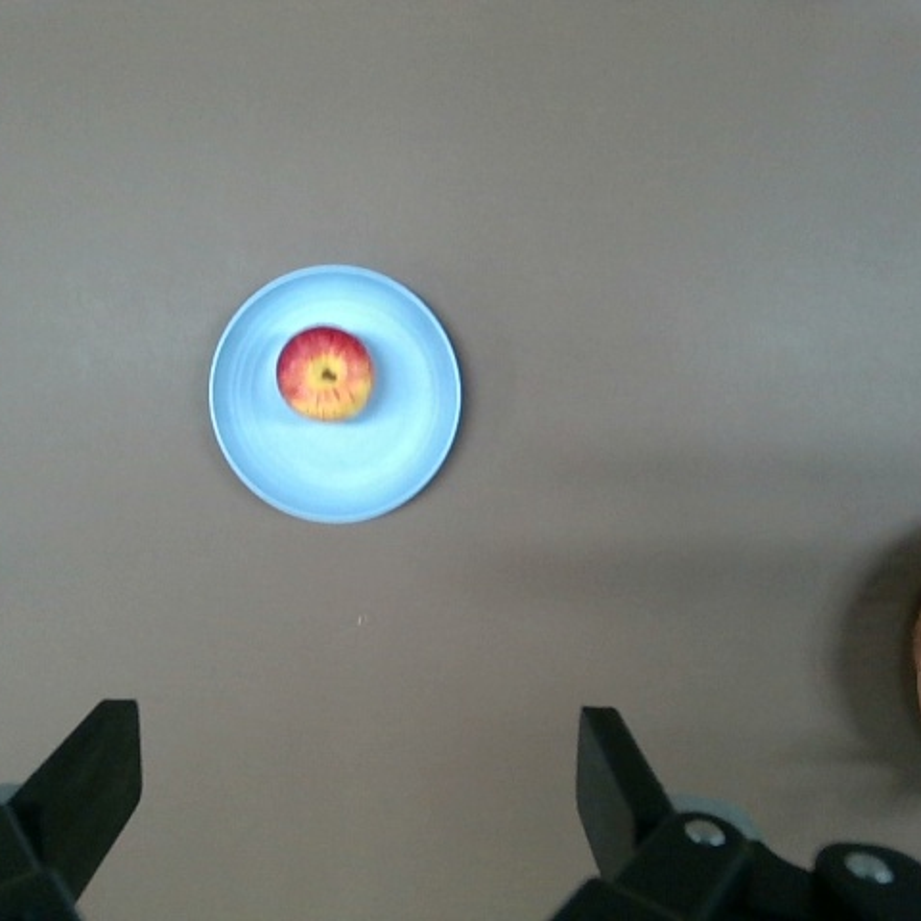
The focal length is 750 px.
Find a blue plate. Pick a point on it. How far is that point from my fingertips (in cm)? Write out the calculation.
Where the fingertips would meet: pixel (360, 749), depth ≈ 16.4 cm
Blue plate: pixel (321, 471), depth ≈ 61.0 cm
Ahead = object depth − fingertip depth = 61.0 − 16.4 = 44.6 cm
Right of the fingertips ≈ -6.0 cm
Down from the fingertips ≈ -6.0 cm
Total distance = √(ahead² + right² + down²) = √(44.6² + (-6.0)² + (-6.0)²) = 45.4 cm
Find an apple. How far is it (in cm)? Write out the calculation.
Location: (327, 375)
Edges: (277, 374), (373, 374)
Apparent span = 373 − 277 = 96 px
Physical span ≈ 7.0 cm
Depth = focal length × physical span / apparent span = 750 × 7.0 / 96 = 54.7 cm
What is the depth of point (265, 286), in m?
0.586
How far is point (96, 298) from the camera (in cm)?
61.5
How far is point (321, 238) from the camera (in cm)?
60.0
